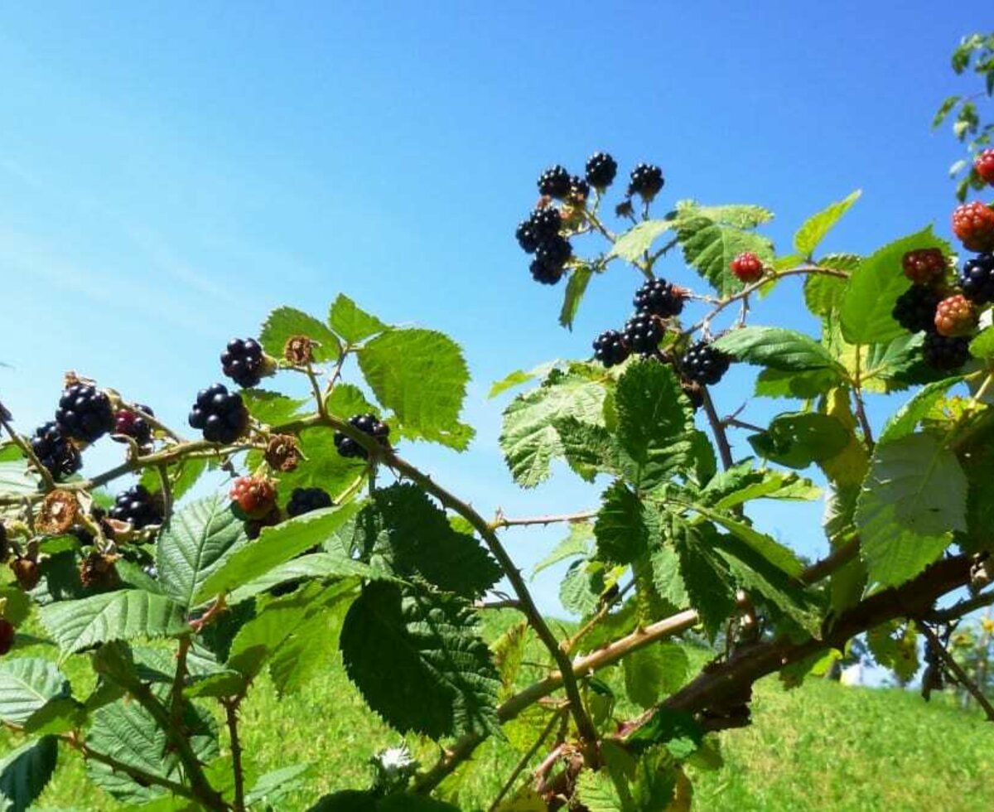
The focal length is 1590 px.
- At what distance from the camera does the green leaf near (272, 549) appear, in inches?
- The green leaf near (272, 549) sits about 17.7 in away.
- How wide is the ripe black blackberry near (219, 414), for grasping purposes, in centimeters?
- 1.6 cm
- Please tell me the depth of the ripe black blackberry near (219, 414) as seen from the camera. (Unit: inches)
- The depth is 20.0 in.
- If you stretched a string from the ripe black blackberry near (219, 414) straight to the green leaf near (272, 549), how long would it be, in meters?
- Around 0.075 m.
